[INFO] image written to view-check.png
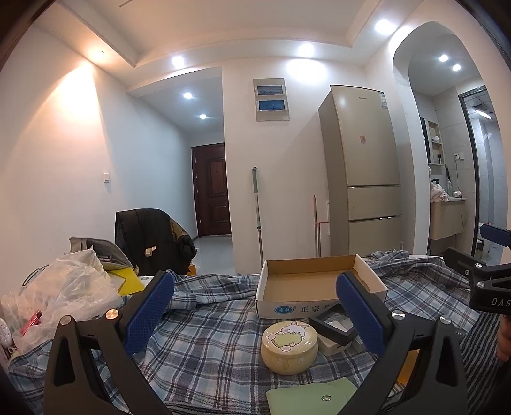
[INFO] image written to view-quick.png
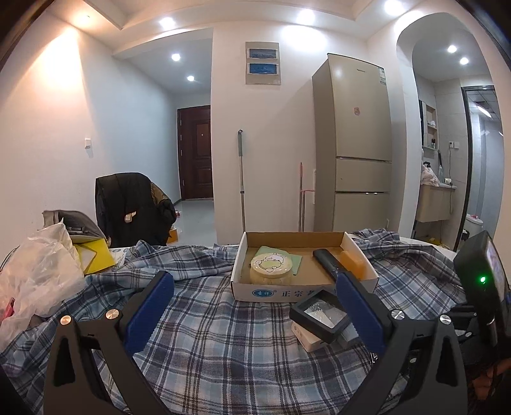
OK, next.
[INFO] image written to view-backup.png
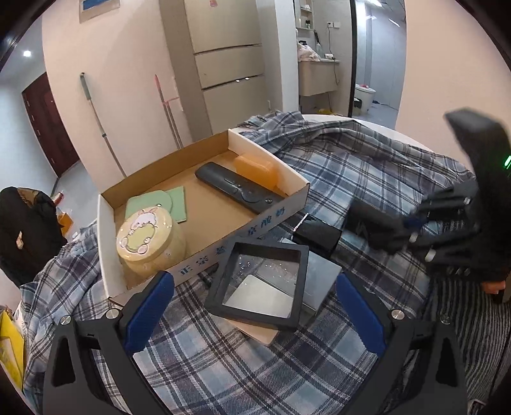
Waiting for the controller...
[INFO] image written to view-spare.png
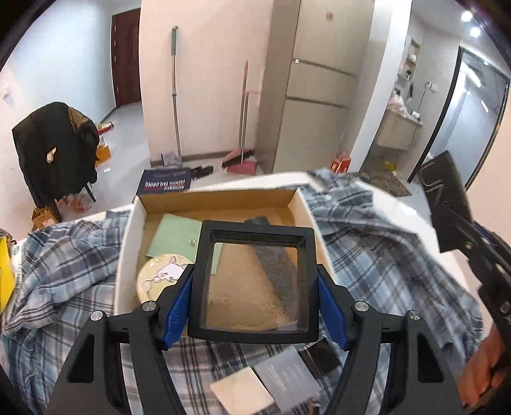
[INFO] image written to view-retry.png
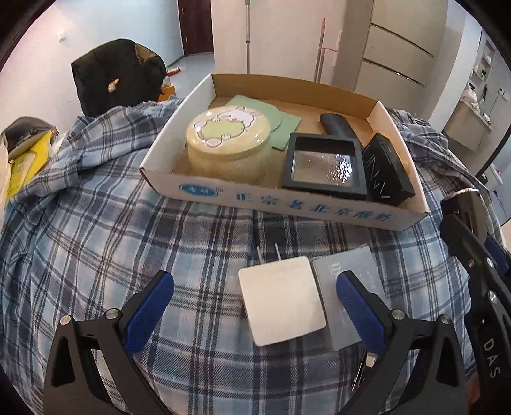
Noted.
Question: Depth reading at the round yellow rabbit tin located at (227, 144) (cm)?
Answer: Roughly 13 cm from the viewpoint.

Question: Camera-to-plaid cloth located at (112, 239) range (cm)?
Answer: Close to 14 cm.

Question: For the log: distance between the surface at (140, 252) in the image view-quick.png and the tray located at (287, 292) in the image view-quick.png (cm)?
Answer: My estimate is 33 cm.

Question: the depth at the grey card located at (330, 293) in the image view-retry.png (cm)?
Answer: It's roughly 11 cm from the lens.

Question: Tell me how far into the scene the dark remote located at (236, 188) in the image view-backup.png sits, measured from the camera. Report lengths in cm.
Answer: About 25 cm.

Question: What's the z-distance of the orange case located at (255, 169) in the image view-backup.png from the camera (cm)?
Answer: It's 25 cm away.

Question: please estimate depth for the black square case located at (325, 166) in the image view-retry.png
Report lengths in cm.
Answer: I'd estimate 19 cm.

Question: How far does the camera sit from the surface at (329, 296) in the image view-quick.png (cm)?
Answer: Looks like 25 cm.

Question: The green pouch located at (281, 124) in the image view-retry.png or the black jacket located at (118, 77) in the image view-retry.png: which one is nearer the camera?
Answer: The green pouch is in front.

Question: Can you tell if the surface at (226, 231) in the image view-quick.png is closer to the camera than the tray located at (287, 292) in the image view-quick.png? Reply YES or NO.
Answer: NO.

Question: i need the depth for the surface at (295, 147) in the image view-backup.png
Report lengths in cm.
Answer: Depth: 33 cm.

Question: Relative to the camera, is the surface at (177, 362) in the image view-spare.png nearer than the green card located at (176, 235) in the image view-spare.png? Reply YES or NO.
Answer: YES.

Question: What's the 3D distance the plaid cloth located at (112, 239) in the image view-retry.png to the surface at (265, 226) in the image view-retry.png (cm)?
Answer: roughly 14 cm

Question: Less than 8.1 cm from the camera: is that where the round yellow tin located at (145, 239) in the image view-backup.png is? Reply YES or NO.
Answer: NO.

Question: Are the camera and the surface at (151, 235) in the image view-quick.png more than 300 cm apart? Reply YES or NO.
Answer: NO.

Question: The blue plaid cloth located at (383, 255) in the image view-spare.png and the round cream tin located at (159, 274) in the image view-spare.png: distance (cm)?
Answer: It comes to 33 cm.

